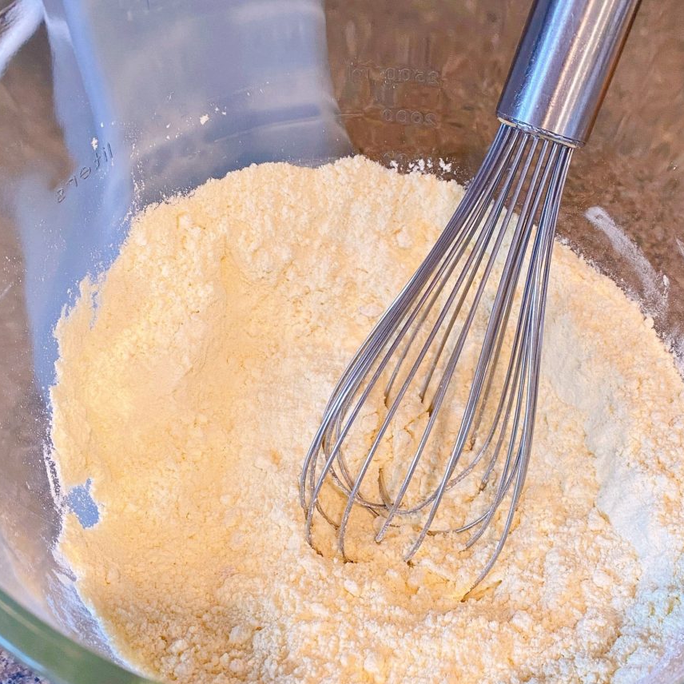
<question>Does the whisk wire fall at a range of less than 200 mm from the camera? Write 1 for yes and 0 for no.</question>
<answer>0</answer>
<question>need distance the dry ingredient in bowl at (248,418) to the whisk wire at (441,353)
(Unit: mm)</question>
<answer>They're about 50 mm apart.</answer>
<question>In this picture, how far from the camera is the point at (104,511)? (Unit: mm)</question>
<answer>Around 258 mm.</answer>
